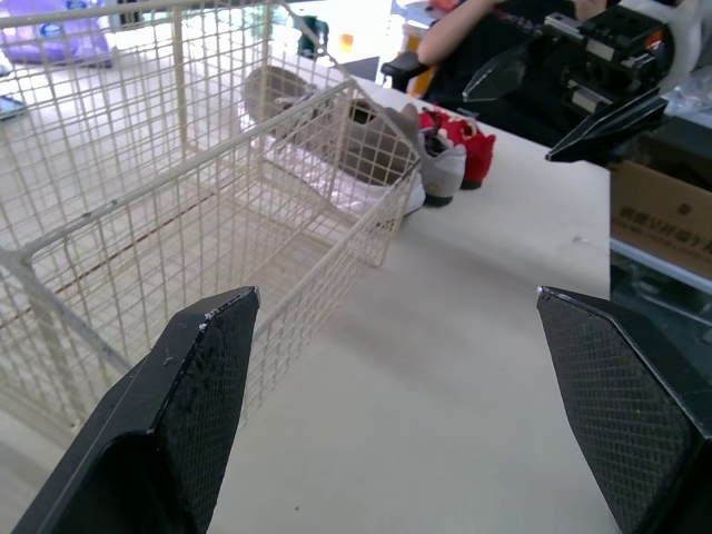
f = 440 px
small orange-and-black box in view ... N.
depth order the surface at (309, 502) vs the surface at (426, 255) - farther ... surface at (426, 255)
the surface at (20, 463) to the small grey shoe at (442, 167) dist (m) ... 0.412
